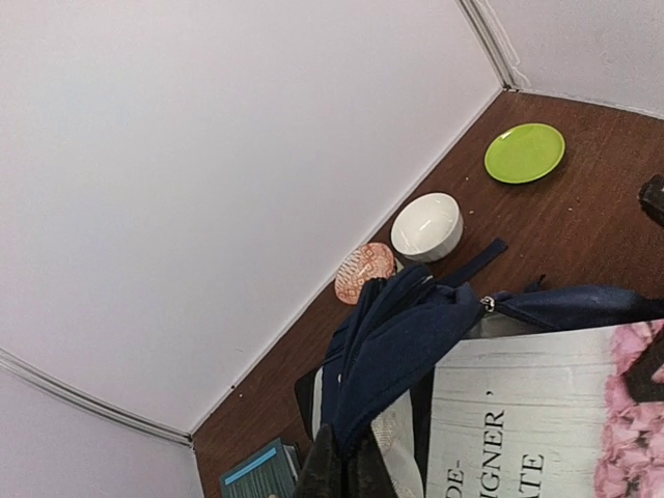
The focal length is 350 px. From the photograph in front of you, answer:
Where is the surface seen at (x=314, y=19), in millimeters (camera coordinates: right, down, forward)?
(-45, -416, 506)

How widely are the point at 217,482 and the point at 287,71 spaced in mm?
797

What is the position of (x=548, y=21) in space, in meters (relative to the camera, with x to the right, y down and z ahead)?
(0.400, -0.460, 0.483)

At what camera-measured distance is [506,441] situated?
0.180m

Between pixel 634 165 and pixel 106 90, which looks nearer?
pixel 634 165

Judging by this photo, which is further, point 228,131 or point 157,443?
point 157,443

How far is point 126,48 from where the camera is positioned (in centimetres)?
40.6

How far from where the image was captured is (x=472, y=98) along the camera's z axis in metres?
0.695

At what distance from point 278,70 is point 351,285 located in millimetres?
396

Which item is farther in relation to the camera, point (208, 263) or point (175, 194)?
point (208, 263)

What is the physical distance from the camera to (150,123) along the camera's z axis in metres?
0.476

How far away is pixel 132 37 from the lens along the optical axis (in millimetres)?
402

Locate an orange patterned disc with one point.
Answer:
(364, 272)

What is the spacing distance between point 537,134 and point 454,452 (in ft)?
1.854

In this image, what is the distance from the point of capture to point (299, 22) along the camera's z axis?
499 millimetres

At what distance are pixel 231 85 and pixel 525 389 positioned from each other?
56.7cm

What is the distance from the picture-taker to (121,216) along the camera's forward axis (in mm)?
513

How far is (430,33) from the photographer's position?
0.594 meters
